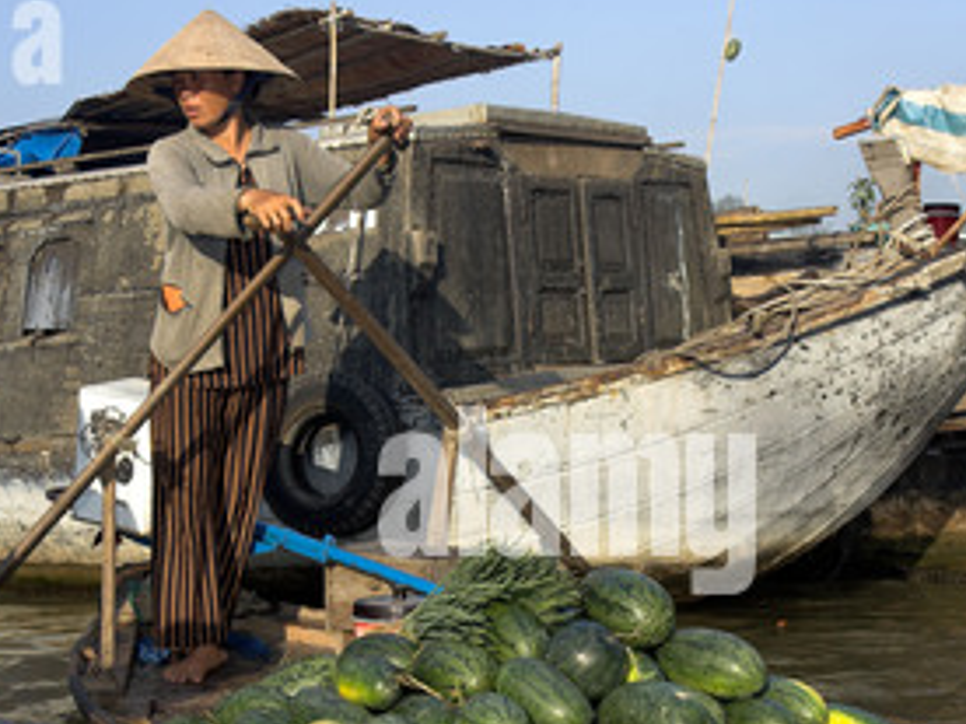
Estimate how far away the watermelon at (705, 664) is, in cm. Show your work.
Opposite edges: (662, 644), (766, 684)
Physical size ≈ 36.7 cm
Apparent size = √((766 − 662)² + (684 − 644)²) = 111 px
Focal length ≈ 1470 px
Depth = focal length × physical size ÷ apparent size = 1470 × 36.7 ÷ 111 = 486.0 cm
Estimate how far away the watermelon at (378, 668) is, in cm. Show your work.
Opposite edges: (330, 672), (407, 672)
Physical size ≈ 24.7 cm
Apparent size = 407 − 330 = 77 px
Depth = focal length × physical size ÷ apparent size = 1470 × 24.7 ÷ 77 = 471.5 cm
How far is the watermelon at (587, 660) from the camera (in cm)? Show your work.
Opposite edges: (558, 629), (621, 684)
Physical size ≈ 27.2 cm
Apparent size = √((621 − 558)² + (684 − 629)²) = 84 px
Depth = focal length × physical size ÷ apparent size = 1470 × 27.2 ÷ 84 = 476.0 cm
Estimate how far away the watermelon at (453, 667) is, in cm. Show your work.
Opposite edges: (409, 670), (497, 670)
Physical size ≈ 28.2 cm
Apparent size = 497 − 409 = 88 px
Depth = focal length × physical size ÷ apparent size = 1470 × 28.2 ÷ 88 = 471.1 cm
